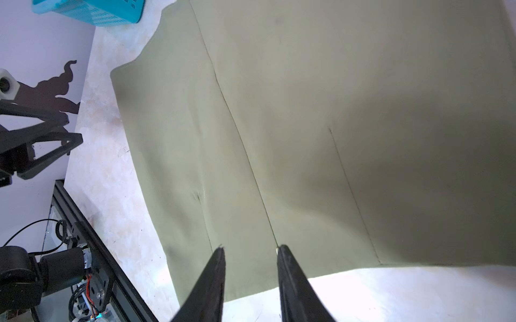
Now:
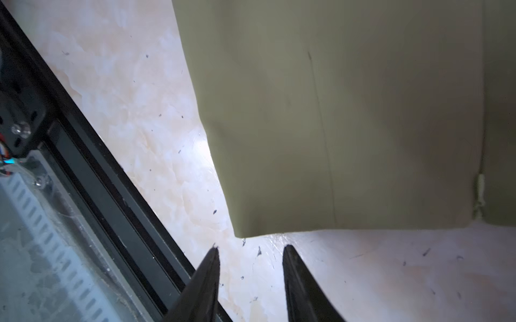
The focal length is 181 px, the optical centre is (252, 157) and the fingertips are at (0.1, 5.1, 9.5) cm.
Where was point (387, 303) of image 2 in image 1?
out of view
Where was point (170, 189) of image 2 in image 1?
[165, 305]
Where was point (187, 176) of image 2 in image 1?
[169, 293]
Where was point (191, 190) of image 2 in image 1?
[173, 302]
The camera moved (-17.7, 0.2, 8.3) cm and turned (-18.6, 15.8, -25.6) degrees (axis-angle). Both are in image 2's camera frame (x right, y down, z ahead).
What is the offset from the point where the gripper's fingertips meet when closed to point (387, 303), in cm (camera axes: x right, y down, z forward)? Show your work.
Match in image 1: out of view, so can't triangulate
Depth by eye ≈ 12.3 cm
Right of the camera ≈ 9.2 cm
Down from the camera ≈ 9.3 cm
Offset = (right, down, depth) − fingertips = (9.2, 9.3, 12.3) − (0.1, 5.1, 9.5) = (9.1, 4.2, 2.8) cm
Between the fingers? no
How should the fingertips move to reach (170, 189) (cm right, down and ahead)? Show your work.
Match in image 1: (165, 305)
Lens distortion: small
Corrected for the turn = (165, 305) rotated by (18.6, -15.8, 25.6) degrees = (66, 186)
Disparity in x = 66 − 170 = -104 px
Pixels from centre = 66 − 252 = -186 px
Depth = (focal length × move right − pixels from centre × move ahead) / disparity = (181 × (-17.7) − (-186) × 8.3) / (-104) = (-3203.7 − (-1543.8)) / (-104) = -1659.9 / (-104) = 16.0 cm
Right of the camera = (x − centre x) × depth / focal length = (170 − 252) × 16.0 / 181 = -7.2 cm
Down from the camera = (y − centre y) × depth / focal length = (189 − 157) × 16.0 / 181 = 2.8 cm
Offset = (right, down, depth) − fingertips = (-7.2, 2.8, 16.0) − (0.1, 5.1, 9.5) = (-7.3, -2.3, 6.5) cm
Between the fingers? no
